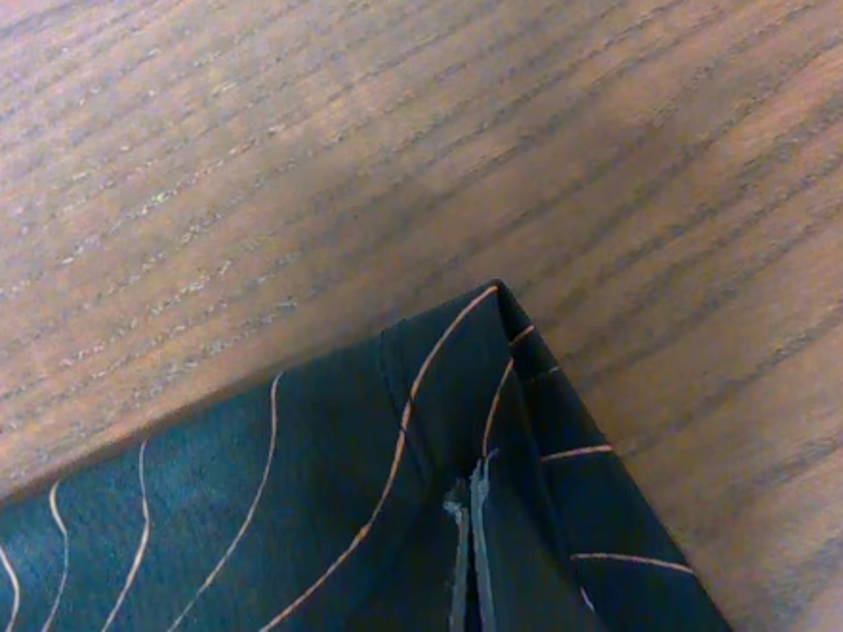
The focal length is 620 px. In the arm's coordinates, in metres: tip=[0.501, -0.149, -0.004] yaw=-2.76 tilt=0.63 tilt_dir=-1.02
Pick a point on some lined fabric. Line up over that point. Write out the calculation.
Lined fabric: at (397, 495)
Spot straight below the gripper: (466, 510)
Gap right in the picture ≈ -0.011 m
Gap up in the picture ≈ 0.002 m
Picture right, in the arm's axes = (cos(yaw), sin(yaw)) = (cos(-2.76), sin(-2.76)) = (-0.928, -0.372)
Picture up, in the arm's axes = (-sin(yaw), cos(yaw)) = (0.372, -0.928)
Move = gap right × picture right + gap up × picture up = -0.011 × (-0.928, -0.372) + 0.002 × (0.372, -0.928) = (0.011, 0.002) m
Goal = tip + move = (0.501, -0.149) + (0.011, 0.002) = (0.512, -0.147) m
Distance to move = √(0.011² + 0.002²) = 0.011 m
Lined up before the move (within 0.02 m)? 0.011 < 0.02, so yes
